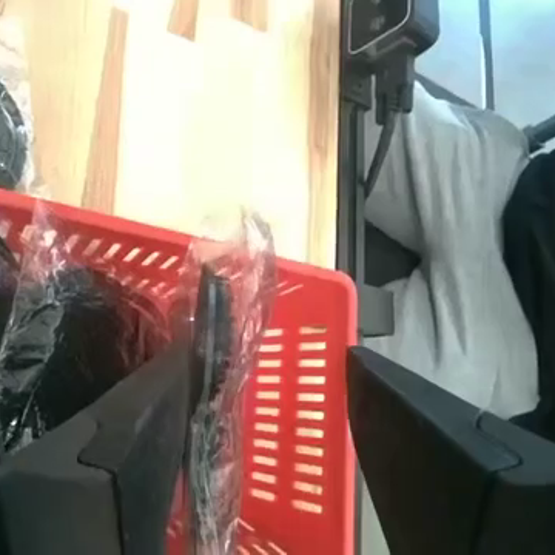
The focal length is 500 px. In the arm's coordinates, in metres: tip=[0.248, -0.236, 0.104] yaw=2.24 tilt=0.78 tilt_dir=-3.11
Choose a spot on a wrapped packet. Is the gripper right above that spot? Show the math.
Wrapped packet: pixel (218, 370)
Spot straight below the gripper: (112, 389)
Gap right in the picture ≈ -0.013 m, ignoring height (the point only appears right of the landing spot because of the viewpoint)
Gap up in the picture ≈ -0.001 m
Picture right, in the arm's axes = (cos(yaw), sin(yaw)) = (cos(2.24), sin(2.24)) = (-0.620, 0.784)
Picture up, in the arm's axes = (-sin(yaw), cos(yaw)) = (-0.784, -0.620)
Move = gap right × picture right + gap up × picture up = -0.013 × (-0.620, 0.784) + (-0.001) × (-0.784, -0.620) = (0.009, -0.010) m
Target = tip + move = (0.248, -0.236) + (0.009, -0.010) = (0.257, -0.246) m
Distance to move = √(0.009² + (-0.010)²) = 0.013 m
Lined up (within 0.02 m)? 0.013 < 0.02, so yes
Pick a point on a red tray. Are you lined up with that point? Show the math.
Red tray: pixel (295, 347)
Spot straight below the gripper: (112, 389)
Gap right in the picture ≈ 0.071 m
Gap up in the picture ≈ 0.018 m
Picture right, in the arm's axes = (cos(yaw), sin(yaw)) = (cos(2.24), sin(2.24)) = (-0.620, 0.784)
Picture up, in the arm's axes = (-sin(yaw), cos(yaw)) = (-0.784, -0.620)
Move = gap right × picture right + gap up × picture up = 0.071 × (-0.620, 0.784) + 0.018 × (-0.784, -0.620) = (-0.058, 0.045) m
Target = tip + move = (0.248, -0.236) + (-0.058, 0.045) = (0.190, -0.191) m
Distance to move = √((-0.058)² + 0.045²) = 0.073 m
Lined up (within 0.02 m)? 0.073 ≥ 0.02, so no
